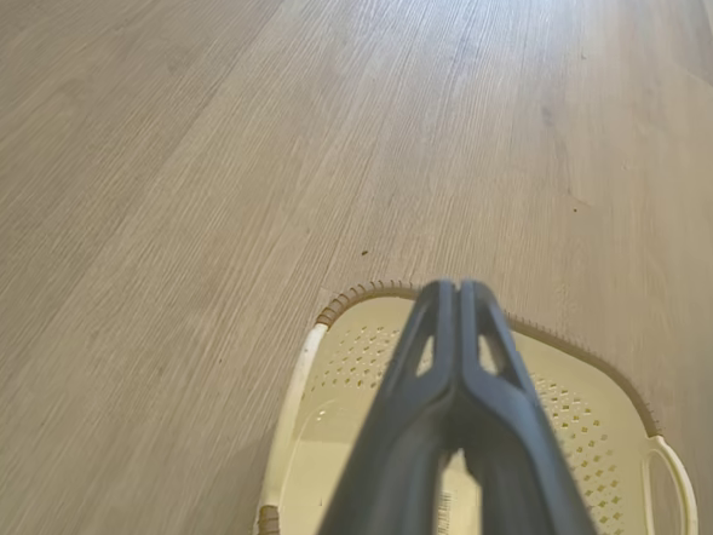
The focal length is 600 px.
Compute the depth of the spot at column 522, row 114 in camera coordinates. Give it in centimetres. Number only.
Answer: 89.7
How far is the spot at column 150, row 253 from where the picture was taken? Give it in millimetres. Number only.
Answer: 582
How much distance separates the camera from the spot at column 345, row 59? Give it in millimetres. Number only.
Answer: 812
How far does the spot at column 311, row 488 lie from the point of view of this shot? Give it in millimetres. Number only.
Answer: 489
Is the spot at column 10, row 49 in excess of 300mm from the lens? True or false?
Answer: True
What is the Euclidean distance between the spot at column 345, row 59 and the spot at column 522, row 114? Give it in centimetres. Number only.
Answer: 29.2
